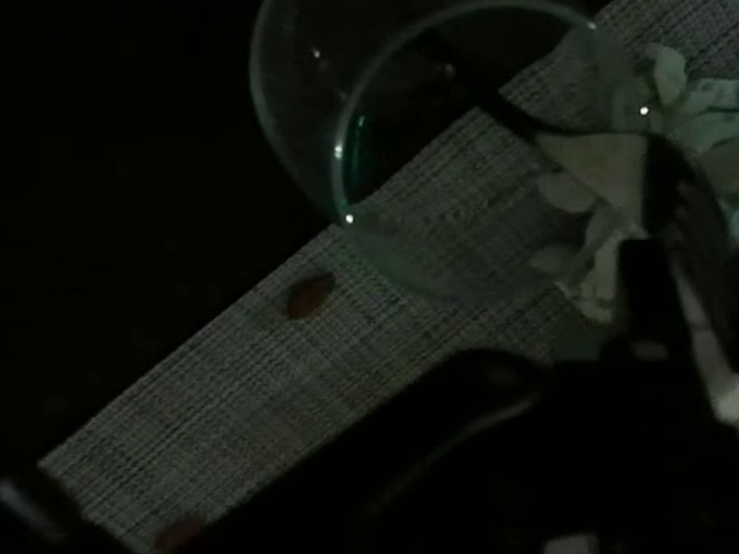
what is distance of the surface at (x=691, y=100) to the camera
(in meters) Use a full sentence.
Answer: The surface at (x=691, y=100) is at a depth of 0.316 meters.
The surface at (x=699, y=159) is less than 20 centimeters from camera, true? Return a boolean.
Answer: false
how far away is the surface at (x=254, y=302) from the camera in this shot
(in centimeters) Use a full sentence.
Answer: The surface at (x=254, y=302) has a depth from the camera of 33.1 centimeters.
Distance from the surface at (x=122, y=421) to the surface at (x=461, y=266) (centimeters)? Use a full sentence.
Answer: The Euclidean distance from the surface at (x=461, y=266) to the surface at (x=122, y=421) measures 11.8 centimeters.
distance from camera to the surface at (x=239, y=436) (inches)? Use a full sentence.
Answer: The surface at (x=239, y=436) lies at roughly 13.9 inches from the camera.
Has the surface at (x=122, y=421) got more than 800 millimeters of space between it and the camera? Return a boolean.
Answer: false
